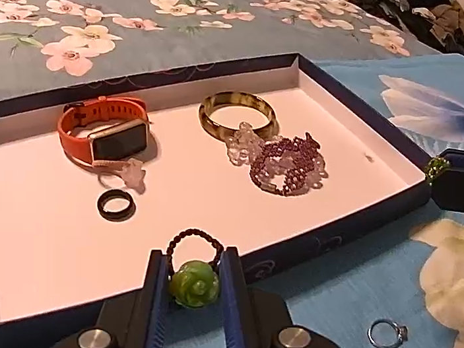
Input: If this picture were projected onto a screen, which side would the orange watch be on for the audience in front: left or right?
Output: left
Input: Say the orange watch is blown leftward. Does it drift toward the edge or the middle of the image?
Output: the edge
